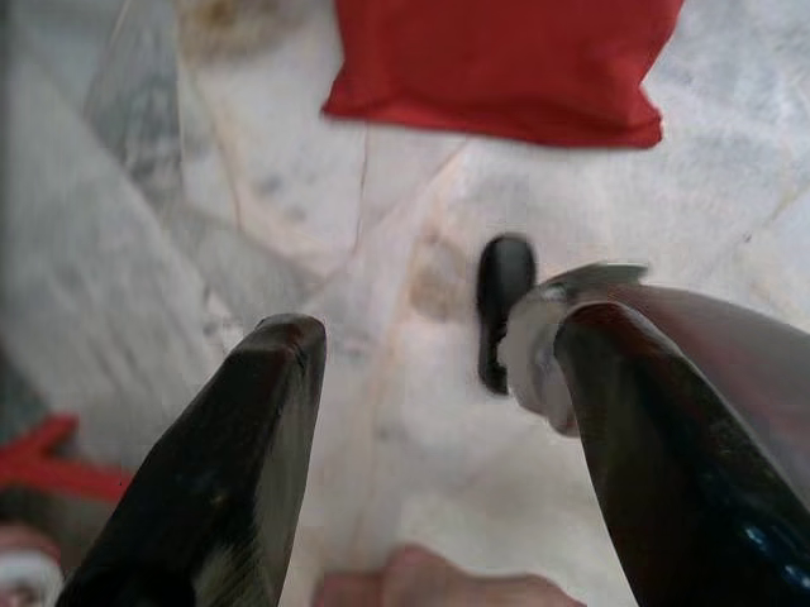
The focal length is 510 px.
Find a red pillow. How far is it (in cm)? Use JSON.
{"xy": [533, 70], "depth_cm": 50.7}
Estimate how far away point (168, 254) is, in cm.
66.3
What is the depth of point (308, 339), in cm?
8.6
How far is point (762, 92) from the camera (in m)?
0.596
